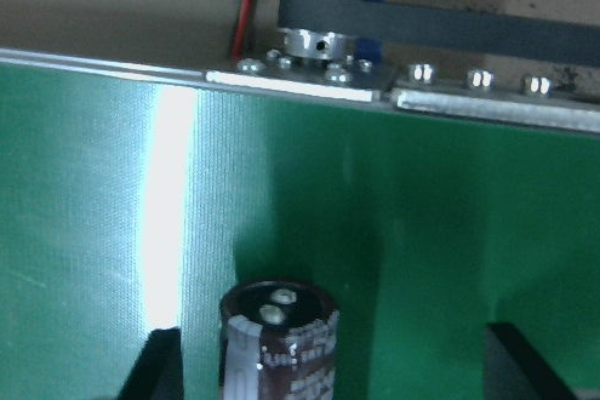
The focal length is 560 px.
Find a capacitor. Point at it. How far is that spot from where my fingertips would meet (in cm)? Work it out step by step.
Where the fingertips would meet: at (330, 342), depth ≈ 16.0 cm
Capacitor: at (278, 348), depth ≈ 13.4 cm
Forward = object depth - fingertip depth = 13.4 - 16.0 = -2.6 cm
Right of the fingertips ≈ -1.4 cm
Down from the fingertips ≈ -0.8 cm
Distance = sqrt(forward^2 + right^2 + down^2) = sqrt((-2.6)^2 + (-1.4)^2 + (-0.8)^2) = 3.1 cm
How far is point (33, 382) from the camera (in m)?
0.192
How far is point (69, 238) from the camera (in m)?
0.176
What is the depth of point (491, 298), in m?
0.148
